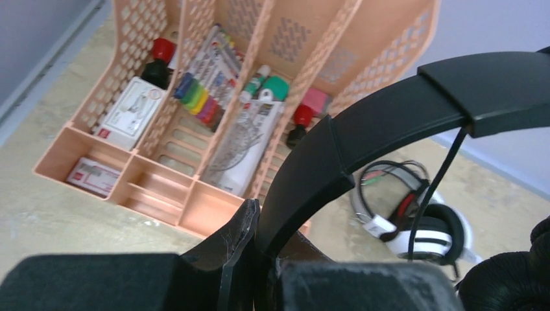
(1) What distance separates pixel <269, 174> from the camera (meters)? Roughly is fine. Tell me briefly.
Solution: About 0.47 m.
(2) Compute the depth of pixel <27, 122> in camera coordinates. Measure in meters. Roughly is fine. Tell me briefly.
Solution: Close to 0.39 m.
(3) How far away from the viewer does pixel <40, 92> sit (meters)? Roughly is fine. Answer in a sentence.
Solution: The camera is 0.42 m from pixel <40, 92>.
